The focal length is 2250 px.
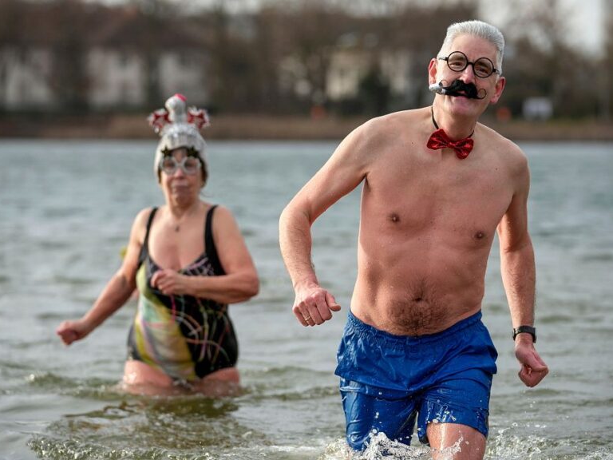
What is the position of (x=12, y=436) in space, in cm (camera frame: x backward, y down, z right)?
(-1290, 118, -168)

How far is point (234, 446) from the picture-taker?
41.1 feet

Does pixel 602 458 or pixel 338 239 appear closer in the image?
pixel 602 458

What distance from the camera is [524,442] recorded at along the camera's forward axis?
41.3 ft

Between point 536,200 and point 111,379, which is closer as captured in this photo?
point 111,379

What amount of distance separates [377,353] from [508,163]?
932 millimetres

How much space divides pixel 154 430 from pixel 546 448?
2.27 m

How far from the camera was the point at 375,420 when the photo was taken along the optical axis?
914cm

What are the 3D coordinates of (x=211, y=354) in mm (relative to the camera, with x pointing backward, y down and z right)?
(-13270, 735, -562)

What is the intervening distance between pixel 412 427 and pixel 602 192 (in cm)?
5551

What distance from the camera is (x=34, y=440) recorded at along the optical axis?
12.6m

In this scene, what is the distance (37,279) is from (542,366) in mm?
17854

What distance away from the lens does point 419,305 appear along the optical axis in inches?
358

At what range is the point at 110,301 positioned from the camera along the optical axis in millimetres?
13284

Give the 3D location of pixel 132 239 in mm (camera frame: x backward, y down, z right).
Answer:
(-13372, 54, -1030)

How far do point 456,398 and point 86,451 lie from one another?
3815 millimetres

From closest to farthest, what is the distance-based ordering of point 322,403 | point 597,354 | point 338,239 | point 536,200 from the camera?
point 322,403 → point 597,354 → point 338,239 → point 536,200

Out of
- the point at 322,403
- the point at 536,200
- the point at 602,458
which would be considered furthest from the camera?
the point at 536,200

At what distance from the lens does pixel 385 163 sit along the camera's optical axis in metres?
8.96

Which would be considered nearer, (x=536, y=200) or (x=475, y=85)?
(x=475, y=85)

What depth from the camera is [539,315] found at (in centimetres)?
2153

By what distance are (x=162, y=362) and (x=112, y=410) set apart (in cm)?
80

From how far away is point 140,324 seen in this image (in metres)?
13.2
